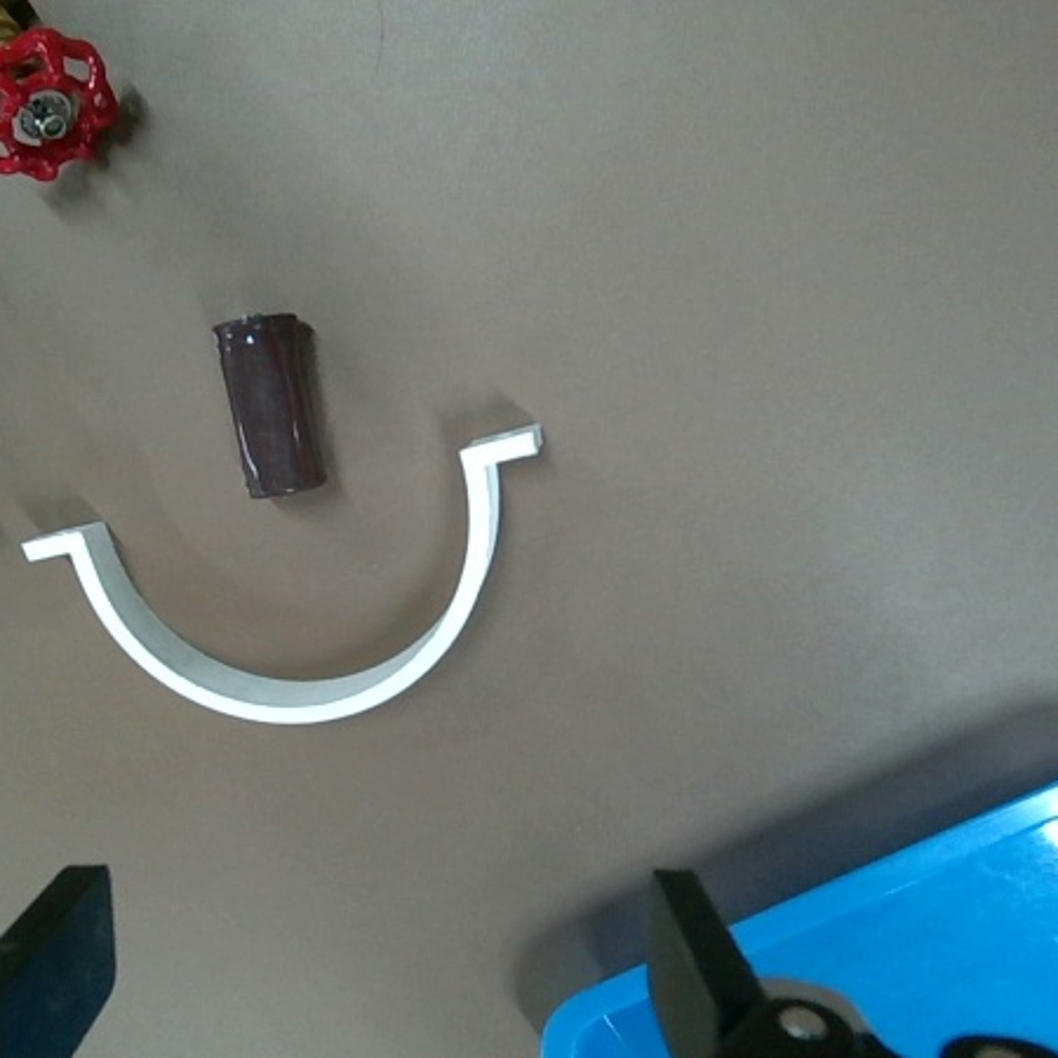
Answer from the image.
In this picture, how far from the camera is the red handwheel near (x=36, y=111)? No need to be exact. ~29 cm.
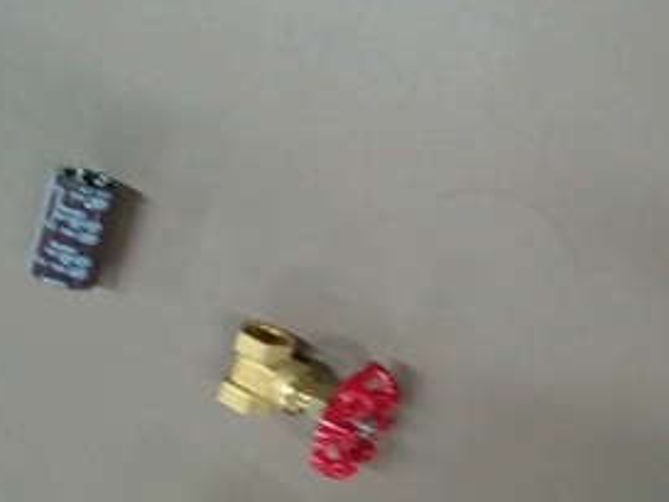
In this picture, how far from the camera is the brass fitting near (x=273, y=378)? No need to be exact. ~40 cm.
